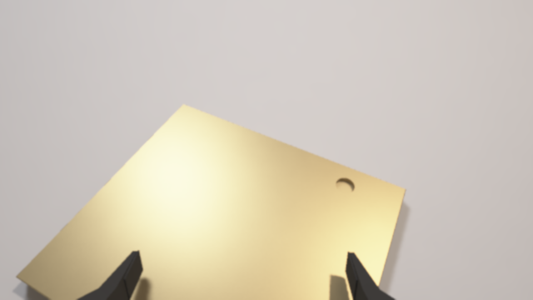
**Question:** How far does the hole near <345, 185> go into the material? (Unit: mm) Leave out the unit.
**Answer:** 3

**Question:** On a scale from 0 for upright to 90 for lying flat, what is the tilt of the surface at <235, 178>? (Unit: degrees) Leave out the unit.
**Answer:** 90

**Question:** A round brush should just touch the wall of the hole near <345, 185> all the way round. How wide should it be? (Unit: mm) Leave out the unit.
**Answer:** 11

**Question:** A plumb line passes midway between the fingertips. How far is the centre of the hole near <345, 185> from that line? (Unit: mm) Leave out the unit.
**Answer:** 74

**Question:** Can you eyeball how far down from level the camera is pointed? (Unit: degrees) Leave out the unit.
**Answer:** 50

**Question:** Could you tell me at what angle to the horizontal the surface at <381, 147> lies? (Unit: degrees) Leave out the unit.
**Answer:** 0

